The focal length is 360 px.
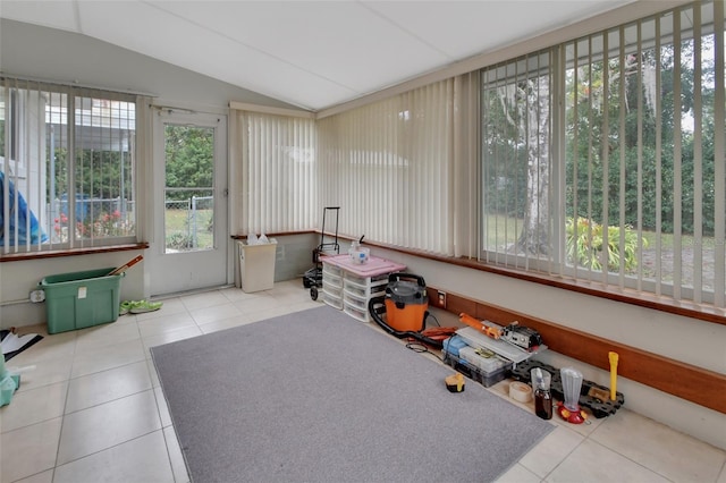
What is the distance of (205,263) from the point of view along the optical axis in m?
4.58

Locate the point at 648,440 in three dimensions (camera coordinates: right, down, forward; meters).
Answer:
(1.49, 1.04, 1.89)

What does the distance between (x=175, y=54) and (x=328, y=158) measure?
2113mm

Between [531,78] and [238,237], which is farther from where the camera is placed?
[238,237]

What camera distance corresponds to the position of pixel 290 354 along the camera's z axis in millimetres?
2875

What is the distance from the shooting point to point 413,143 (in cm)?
364

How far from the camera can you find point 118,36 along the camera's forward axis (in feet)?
11.6

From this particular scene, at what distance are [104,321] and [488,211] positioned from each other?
370cm

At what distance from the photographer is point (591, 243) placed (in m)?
2.35

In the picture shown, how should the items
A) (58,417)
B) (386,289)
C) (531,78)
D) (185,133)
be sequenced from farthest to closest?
1. (185,133)
2. (386,289)
3. (531,78)
4. (58,417)

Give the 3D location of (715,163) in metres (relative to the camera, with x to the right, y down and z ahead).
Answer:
(1.79, -0.39, 1.84)

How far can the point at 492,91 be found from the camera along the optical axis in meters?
2.91

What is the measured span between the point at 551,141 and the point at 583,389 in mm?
1638

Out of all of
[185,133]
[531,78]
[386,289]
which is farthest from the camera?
[185,133]

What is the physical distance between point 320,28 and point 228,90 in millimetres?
2047

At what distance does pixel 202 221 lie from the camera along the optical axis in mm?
4520

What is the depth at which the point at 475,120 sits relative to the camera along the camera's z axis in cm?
302

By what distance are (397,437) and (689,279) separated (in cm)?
181

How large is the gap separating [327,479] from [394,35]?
116 inches

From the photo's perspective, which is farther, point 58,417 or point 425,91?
point 425,91

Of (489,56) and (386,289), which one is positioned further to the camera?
(386,289)

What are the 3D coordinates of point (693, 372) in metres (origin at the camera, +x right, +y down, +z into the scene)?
(1.72, 0.68, 1.88)

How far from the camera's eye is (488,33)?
2.56 m
